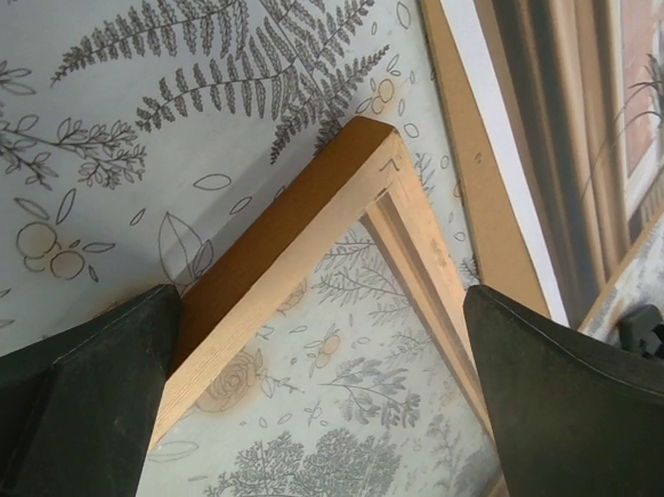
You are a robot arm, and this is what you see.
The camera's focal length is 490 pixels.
Measured at the fingertips, my distance to the pane seen at (x=331, y=416) is 11 cm.
